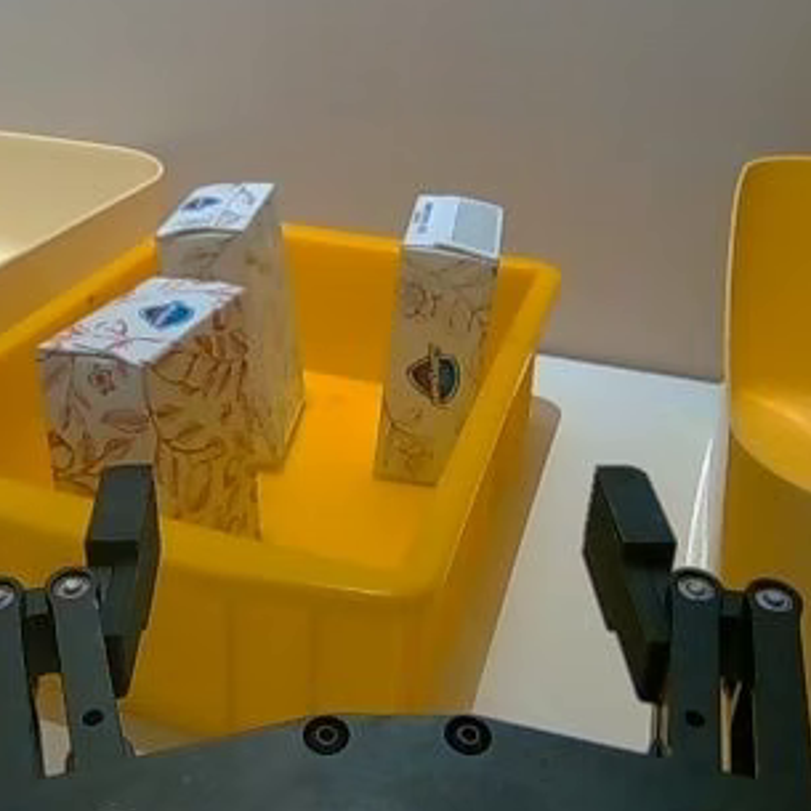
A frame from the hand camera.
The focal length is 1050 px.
Estimate the actual length of the small white carton seen at 450,251. (in m) Number only. Answer: 0.11
Can I get the width of the small white carton seen at 450,251 (m)? Number only. Answer: 0.03
